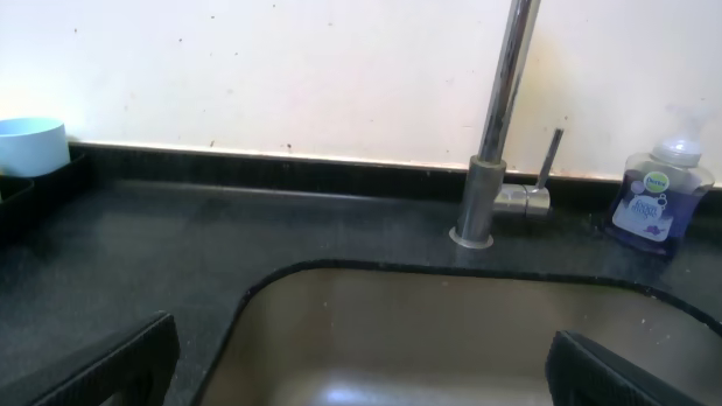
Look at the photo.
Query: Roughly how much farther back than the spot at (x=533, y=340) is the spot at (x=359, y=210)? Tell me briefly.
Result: About 9.0 cm further away.
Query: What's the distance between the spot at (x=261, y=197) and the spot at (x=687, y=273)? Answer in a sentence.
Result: I'd say 47.5 cm.
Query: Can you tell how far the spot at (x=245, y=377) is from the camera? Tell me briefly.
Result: Depth: 28.3 cm.
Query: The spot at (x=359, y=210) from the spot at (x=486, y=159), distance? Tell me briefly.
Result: Best guess: 16.1 cm.
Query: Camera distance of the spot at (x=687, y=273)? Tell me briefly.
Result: Somewhere near 38.7 cm.
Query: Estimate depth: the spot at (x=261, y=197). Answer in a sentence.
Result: The spot at (x=261, y=197) sits about 48.0 cm away.
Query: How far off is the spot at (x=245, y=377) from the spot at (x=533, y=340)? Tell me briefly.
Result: ~27.3 cm
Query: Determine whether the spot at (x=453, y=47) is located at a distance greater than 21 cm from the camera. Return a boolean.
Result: true
